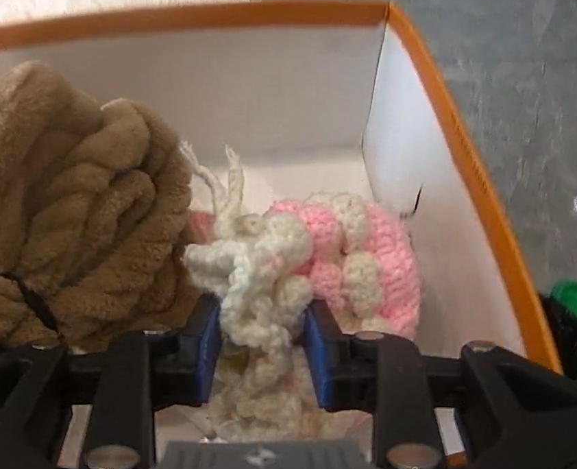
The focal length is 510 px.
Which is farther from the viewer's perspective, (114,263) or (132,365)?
(114,263)

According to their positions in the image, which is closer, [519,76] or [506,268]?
[506,268]

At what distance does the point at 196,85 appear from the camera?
0.260m

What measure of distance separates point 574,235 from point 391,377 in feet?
2.871

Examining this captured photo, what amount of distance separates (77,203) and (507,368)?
13.8 centimetres

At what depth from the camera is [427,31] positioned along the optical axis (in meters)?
1.104

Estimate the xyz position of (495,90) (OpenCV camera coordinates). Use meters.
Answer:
(0.444, -0.299, 1.002)

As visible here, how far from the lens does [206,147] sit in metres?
0.297

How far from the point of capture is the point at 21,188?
0.491ft

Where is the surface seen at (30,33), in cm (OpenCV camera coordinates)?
(-12.7, -9.7, 21.6)

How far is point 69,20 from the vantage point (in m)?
0.216

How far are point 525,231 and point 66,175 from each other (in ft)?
2.642

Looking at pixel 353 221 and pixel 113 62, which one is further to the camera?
pixel 113 62

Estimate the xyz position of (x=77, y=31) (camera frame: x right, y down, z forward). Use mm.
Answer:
(-102, -97, 221)

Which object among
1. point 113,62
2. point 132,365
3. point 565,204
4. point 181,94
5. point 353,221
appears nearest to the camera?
point 132,365

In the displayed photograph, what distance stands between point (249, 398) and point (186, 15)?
178 mm

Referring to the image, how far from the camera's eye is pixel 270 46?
0.813ft

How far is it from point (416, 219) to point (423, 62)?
0.074 metres

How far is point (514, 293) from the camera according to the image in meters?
0.163

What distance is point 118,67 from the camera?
0.790 ft

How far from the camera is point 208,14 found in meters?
0.227

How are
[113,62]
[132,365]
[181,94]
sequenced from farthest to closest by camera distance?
[181,94]
[113,62]
[132,365]

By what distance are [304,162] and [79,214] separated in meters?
0.181
